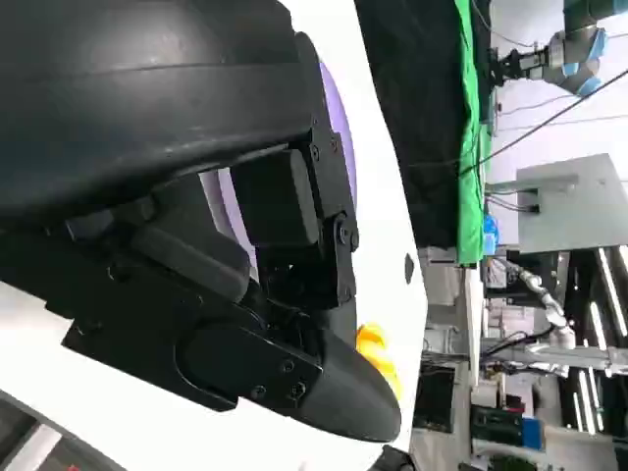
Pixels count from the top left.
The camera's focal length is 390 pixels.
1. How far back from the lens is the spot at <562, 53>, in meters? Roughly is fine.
Estimated at 1.02 meters.
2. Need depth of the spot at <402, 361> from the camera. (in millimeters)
It's roughly 626 millimeters from the lens.
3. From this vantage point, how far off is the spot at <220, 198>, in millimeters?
I'd estimate 220 millimeters.
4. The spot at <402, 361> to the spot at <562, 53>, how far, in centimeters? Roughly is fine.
It comes to 95 centimeters.
